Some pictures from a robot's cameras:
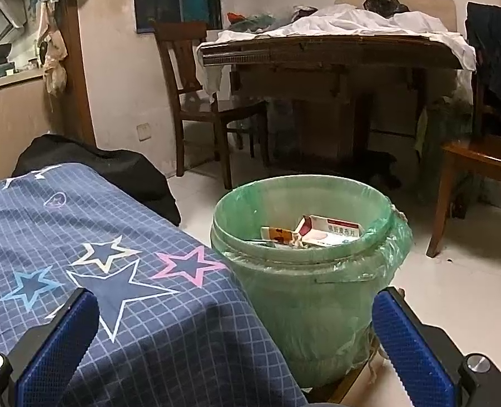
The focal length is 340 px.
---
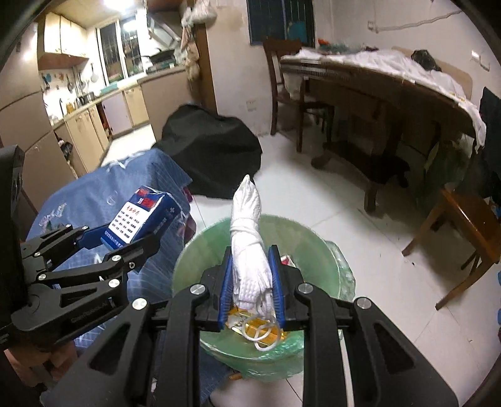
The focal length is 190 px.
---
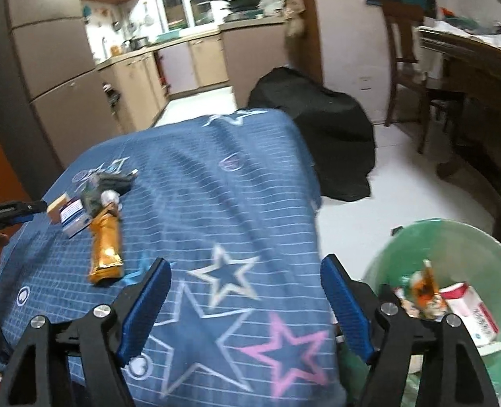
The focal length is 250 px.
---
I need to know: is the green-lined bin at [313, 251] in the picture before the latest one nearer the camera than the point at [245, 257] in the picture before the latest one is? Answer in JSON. {"value": false}
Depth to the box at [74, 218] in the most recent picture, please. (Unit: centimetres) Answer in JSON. {"value_cm": 30.5}
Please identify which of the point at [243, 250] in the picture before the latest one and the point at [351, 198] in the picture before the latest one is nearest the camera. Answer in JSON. {"value": "point at [243, 250] in the picture before the latest one"}
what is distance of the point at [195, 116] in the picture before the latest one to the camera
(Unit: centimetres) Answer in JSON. {"value_cm": 129.1}
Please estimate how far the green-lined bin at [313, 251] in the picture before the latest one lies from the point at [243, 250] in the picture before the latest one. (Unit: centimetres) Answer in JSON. {"value_cm": 22.8}
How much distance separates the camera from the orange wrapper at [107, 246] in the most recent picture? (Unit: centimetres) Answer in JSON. {"value_cm": 24.4}
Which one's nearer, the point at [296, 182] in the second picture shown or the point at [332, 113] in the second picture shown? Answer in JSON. {"value": "point at [296, 182] in the second picture shown"}
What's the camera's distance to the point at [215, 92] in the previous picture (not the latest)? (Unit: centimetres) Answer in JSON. {"value_cm": 129.8}
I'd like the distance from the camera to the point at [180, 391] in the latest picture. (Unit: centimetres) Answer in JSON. {"value_cm": 14.6}
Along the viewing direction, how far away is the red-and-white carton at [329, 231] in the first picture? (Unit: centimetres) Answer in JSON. {"value_cm": 52.6}
